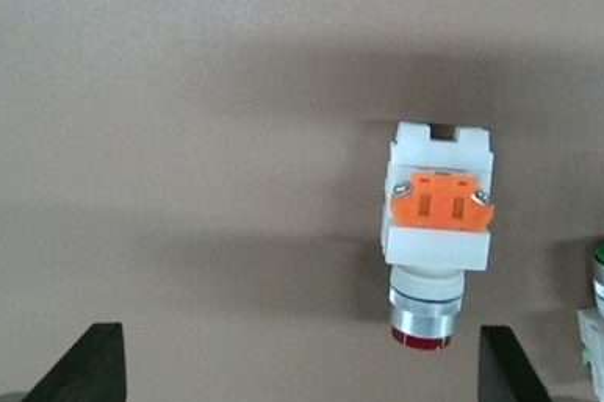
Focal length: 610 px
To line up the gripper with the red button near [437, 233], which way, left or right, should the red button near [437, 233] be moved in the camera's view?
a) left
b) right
a
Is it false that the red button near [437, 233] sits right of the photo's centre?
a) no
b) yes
a
